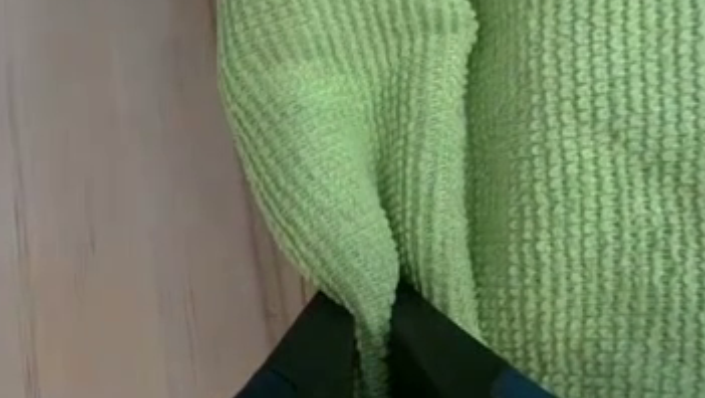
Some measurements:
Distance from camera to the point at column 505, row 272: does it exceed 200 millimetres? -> no
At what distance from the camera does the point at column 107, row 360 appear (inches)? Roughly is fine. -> 6
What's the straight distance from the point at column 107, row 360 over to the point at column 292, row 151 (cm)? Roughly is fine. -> 9
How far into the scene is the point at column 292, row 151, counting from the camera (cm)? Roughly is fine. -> 10
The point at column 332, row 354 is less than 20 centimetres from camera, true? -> yes
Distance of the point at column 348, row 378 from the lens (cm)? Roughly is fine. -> 7
